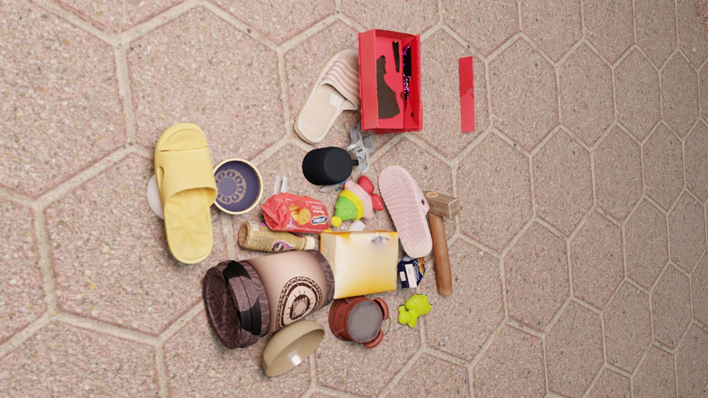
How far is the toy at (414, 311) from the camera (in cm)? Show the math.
Edge pixels: (399, 322), (426, 295)
Real size parallel to the image plane ≈ 10.0 cm
Size in the image = √((426 - 399)² + (322 - 295)²) = 38 px
Focal length ≈ 510 px
Depth = focal length × real size / size in the image = 510 × 10.0 / 38 = 134.2 cm
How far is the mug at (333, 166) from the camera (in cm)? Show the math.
Edge pixels: (301, 165), (358, 165)
Real size parallel to the image plane ≈ 12.8 cm
Size in the image = 358 - 301 = 57 px
Depth = focal length × real size / size in the image = 510 × 12.8 / 57 = 114.5 cm
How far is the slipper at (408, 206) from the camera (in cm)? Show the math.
Edge pixels: (390, 165), (428, 255)
Real size parallel to the image plane ≈ 23.8 cm
Size in the image = √((428 - 390)² + (255 - 165)²) = 98 px
Depth = focal length × real size / size in the image = 510 × 23.8 / 98 = 123.9 cm
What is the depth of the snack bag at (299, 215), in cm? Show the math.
Edge pixels: (261, 209), (328, 212)
Real size parallel to the image plane ≈ 14.4 cm
Size in the image = √((328 - 261)² + (212 - 209)²) = 67 px
Depth = focal length × real size / size in the image = 510 × 14.4 / 67 = 109.6 cm
